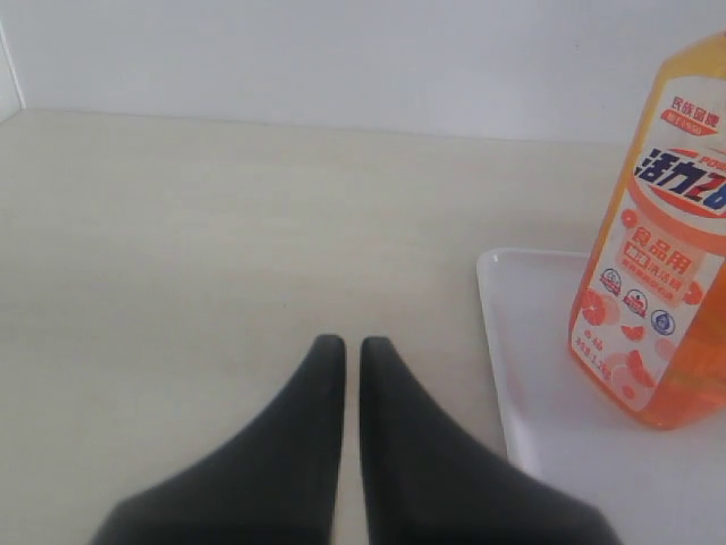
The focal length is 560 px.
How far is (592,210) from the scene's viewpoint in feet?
1.78

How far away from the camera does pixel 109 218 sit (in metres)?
0.51

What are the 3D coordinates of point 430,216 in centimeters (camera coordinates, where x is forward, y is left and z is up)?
(52.6, -6.5, 2.9)

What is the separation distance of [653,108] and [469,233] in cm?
23.7

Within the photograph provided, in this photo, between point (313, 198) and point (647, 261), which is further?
point (313, 198)

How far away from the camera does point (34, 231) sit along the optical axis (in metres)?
0.49

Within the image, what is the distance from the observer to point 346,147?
65.7 centimetres

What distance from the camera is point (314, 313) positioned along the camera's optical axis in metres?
0.41

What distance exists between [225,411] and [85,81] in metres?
0.54

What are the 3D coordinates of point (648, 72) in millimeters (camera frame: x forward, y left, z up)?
(620, -315, 192)

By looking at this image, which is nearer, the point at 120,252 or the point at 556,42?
the point at 120,252

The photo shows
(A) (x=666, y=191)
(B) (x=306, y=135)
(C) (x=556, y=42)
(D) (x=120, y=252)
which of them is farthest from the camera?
(B) (x=306, y=135)

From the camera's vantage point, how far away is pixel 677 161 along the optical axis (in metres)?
0.27

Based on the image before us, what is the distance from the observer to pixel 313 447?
72mm

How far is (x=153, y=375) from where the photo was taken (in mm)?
353

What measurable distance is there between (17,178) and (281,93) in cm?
29.7

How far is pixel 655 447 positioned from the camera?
31.6cm

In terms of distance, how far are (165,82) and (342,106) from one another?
0.22m

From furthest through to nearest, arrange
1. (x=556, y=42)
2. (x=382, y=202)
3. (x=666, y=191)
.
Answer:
(x=556, y=42)
(x=382, y=202)
(x=666, y=191)

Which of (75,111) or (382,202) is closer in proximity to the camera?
(382,202)

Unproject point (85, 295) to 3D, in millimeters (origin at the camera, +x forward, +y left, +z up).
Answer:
(415, 203, -36)

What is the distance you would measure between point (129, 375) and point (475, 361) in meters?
0.22

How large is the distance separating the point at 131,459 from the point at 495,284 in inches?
10.97
